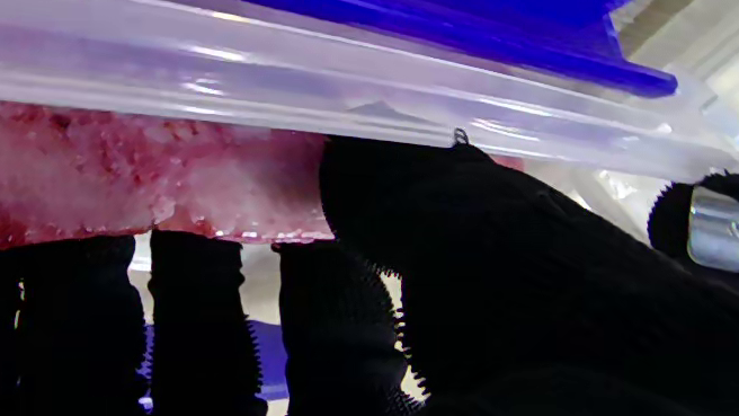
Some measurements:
Where along the depth axis is the point at (305, 165), counting from the camera? Measure in mm. Leave out the unit. 104
Measured from the camera, is the point at (477, 40) farther than the point at (375, 100)? Write 1 for yes and 0 for no. 1
Is the point at (163, 186) less than 60 millimetres away from where the picture was taken? Write 1 for yes and 0 for no. 0
Let me know whether the point at (24, 214) is farther from the camera than 200 millimetres. Write 1 for yes and 0 for no. 0
Please verify whether the lens is less than 37 millimetres from the point at (515, 197). Write 1 for yes and 0 for no. 0
